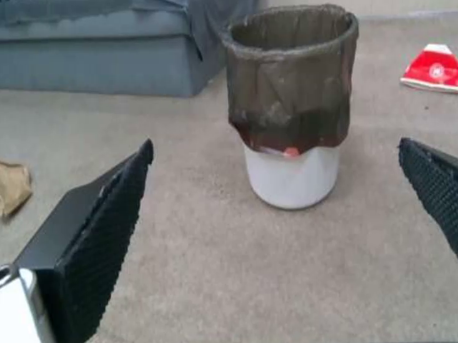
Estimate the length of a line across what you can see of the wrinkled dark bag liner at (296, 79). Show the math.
True span ≈ 19.9 cm
Edges: (227, 81), (350, 78)
Span in pixels = √((350 − 227)² + (81 − 78)²) = 123 px
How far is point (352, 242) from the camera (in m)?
0.498
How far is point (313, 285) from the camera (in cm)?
45.0
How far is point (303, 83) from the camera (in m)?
0.437
